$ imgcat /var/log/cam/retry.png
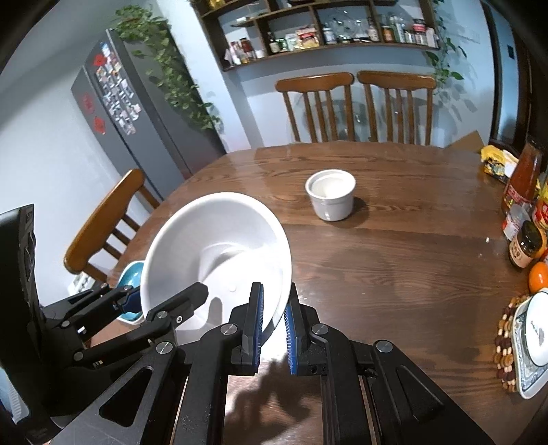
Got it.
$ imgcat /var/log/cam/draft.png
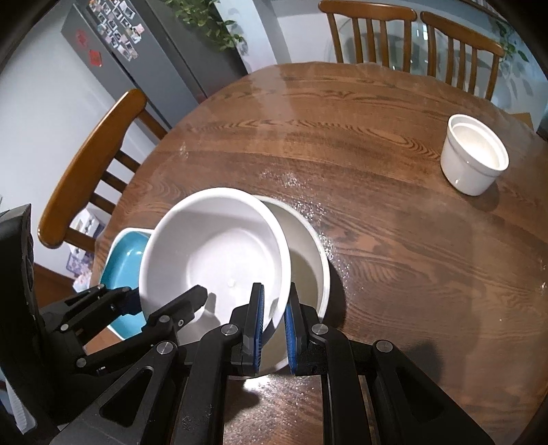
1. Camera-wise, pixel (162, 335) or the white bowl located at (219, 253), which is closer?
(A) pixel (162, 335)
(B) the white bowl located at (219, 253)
A
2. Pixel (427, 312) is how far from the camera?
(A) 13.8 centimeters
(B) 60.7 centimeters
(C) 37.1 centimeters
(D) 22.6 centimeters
A
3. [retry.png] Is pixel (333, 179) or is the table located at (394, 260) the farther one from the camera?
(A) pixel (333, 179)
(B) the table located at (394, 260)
A
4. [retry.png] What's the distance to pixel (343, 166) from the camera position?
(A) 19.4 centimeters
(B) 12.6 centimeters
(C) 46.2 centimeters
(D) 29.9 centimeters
C
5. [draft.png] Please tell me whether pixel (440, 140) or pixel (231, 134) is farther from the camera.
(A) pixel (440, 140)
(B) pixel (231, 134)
B
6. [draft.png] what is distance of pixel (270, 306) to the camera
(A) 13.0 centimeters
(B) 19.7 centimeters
A
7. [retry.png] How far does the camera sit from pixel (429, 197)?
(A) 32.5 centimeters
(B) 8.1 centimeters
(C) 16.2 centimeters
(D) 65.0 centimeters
A
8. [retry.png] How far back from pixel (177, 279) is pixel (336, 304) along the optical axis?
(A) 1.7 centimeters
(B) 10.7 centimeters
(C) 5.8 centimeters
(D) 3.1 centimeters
B
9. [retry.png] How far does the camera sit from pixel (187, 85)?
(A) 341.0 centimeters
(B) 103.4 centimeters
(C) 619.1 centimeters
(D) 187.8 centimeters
B
